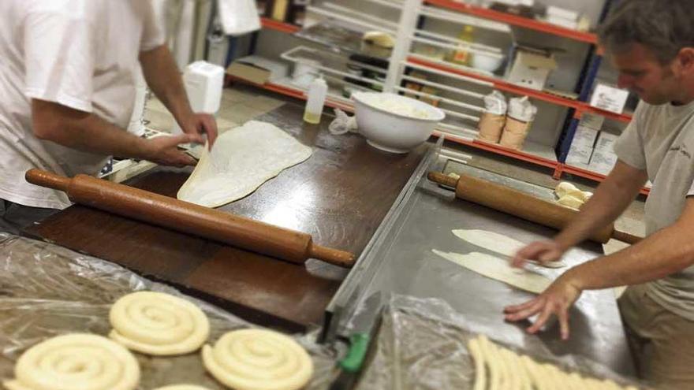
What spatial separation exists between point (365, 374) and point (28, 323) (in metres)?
0.53

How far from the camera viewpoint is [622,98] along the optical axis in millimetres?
4133

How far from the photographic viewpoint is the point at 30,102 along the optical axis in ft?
4.44

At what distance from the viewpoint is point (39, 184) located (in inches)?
49.8

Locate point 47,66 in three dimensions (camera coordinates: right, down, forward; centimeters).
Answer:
(-60, -26, 122)

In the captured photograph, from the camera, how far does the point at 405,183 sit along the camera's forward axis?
1882mm

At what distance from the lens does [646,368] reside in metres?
1.43

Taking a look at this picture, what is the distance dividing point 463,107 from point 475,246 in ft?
10.7

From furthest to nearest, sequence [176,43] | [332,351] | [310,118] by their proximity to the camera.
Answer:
[176,43]
[310,118]
[332,351]

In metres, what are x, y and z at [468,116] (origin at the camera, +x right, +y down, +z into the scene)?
(0.87, -0.57, 4.35)

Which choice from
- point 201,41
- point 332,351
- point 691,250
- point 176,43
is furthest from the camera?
point 201,41

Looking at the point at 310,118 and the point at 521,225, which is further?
the point at 310,118

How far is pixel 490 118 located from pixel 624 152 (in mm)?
2685

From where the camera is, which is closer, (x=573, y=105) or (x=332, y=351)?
(x=332, y=351)

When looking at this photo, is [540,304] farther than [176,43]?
No

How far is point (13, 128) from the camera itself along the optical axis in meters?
1.40

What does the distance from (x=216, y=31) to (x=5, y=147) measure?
11.7 feet

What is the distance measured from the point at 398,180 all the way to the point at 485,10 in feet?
9.18

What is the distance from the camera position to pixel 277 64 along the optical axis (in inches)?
200

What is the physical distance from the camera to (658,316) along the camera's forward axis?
5.01ft

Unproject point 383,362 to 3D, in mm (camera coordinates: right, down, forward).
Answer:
(60, 275, 995)

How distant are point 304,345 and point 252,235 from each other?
294 mm

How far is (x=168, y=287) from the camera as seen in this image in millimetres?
1092
